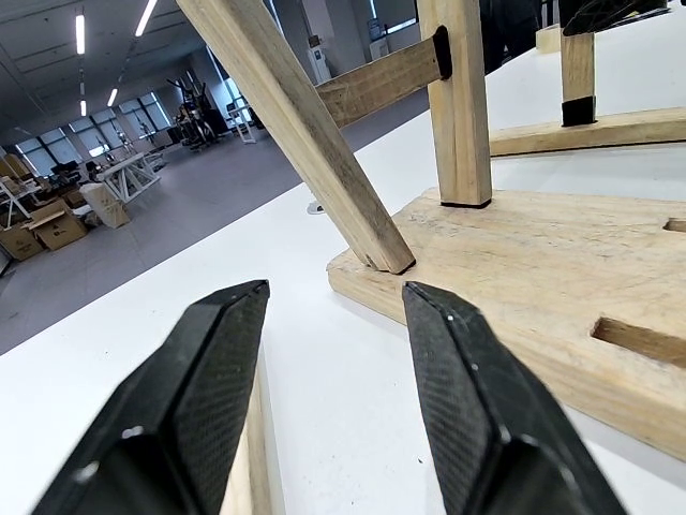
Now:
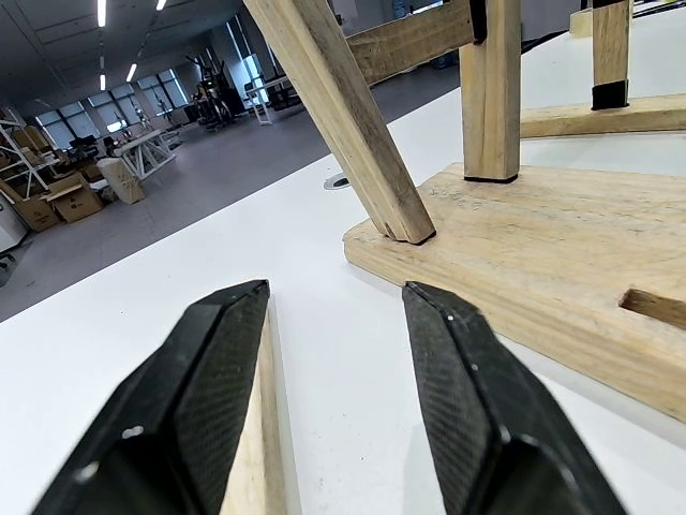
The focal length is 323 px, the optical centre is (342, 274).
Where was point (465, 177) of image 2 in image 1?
[442, 202]
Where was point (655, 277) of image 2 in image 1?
[623, 304]
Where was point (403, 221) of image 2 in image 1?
[383, 253]
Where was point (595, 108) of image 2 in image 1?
[565, 125]
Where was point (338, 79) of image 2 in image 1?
[310, 127]
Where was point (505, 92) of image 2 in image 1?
[473, 124]
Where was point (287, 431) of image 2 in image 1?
[277, 477]
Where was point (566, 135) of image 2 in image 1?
[539, 152]
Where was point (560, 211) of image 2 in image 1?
[532, 237]
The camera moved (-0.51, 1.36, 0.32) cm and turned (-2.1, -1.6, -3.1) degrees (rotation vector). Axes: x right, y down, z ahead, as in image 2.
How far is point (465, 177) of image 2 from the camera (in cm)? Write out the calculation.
Match in image 1: (442, 202)
Lens distortion: small
With the camera's turn undone = (442, 202) rotated by (2.1, 1.6, 3.1) degrees = (457, 195)
Parallax in y = 195 - 177 = 18 px
Pixels from centre = 195 - 274 = -79 px
Depth = (focal length * move down - pixels from centre * move ahead) / parallax = (323 * 1.36 - (-79) * 0.32) / 18 = (439.28 - (-25.28)) / 18 = 464.56 / 18 = 25.8 cm
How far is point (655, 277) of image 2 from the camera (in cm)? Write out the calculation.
Match in image 1: (623, 304)
Lens distortion: small
With the camera's turn undone = (623, 304) rotated by (2.1, 1.6, 3.1) degrees = (636, 308)
Parallax in y = 308 - 277 = 31 px
Pixels from centre = 308 - 274 = 34 px
Depth = (focal length * move down - pixels from centre * move ahead) / parallax = (323 * 1.36 - 34 * 0.32) / 31 = (439.28 - 10.88) / 31 = 428.4 / 31 = 13.8 cm
